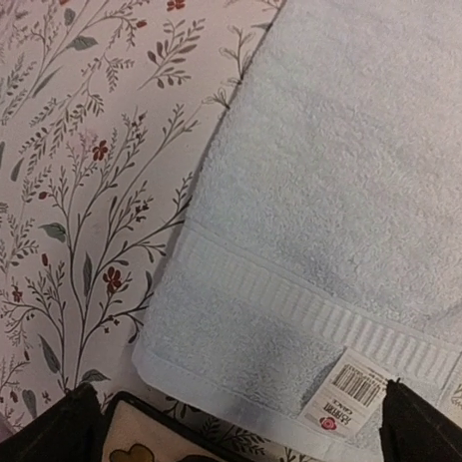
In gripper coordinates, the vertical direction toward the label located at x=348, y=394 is down.
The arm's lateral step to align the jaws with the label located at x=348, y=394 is 58 millimetres right.
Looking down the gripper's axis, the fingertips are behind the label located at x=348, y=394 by 49 millimetres.
